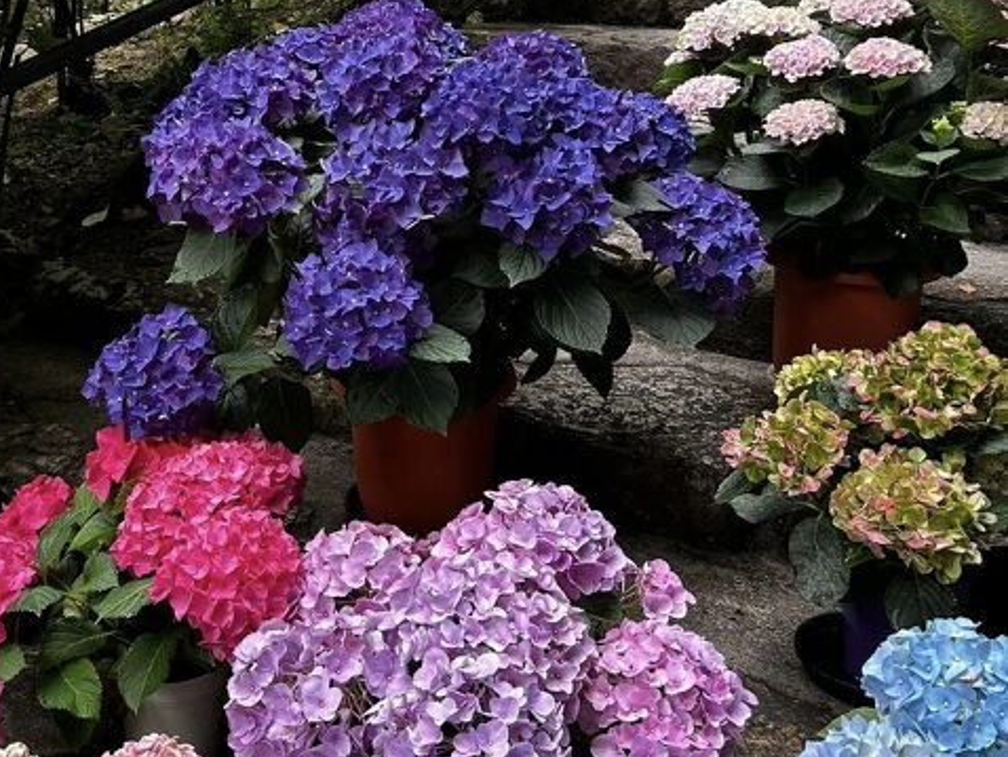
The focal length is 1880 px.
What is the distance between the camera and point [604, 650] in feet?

5.9 ft.

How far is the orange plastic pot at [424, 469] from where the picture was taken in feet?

7.2 ft.

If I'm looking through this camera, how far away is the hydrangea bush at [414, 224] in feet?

6.6 ft.

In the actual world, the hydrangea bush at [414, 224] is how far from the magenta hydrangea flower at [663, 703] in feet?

1.8 ft.

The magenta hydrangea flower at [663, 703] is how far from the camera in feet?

5.8 ft.

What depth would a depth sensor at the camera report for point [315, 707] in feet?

5.8 ft.

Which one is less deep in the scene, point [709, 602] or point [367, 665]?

Point [367, 665].

